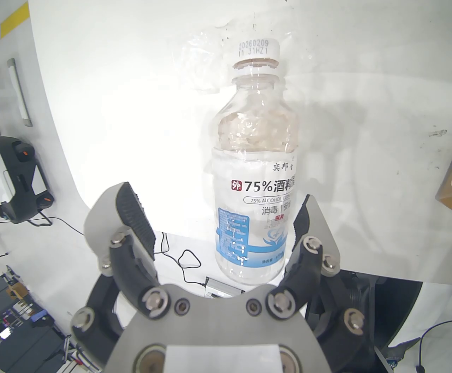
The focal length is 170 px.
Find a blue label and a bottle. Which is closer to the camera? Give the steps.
Blue label: at (233, 231), depth ≈ 12.0 cm
Bottle: at (256, 137), depth ≈ 10.0 cm
Comparison: 10.0 < 12.0
Closer to the camera: bottle
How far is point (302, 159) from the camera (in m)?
0.149
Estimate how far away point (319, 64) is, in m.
0.119
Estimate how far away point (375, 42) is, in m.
0.103
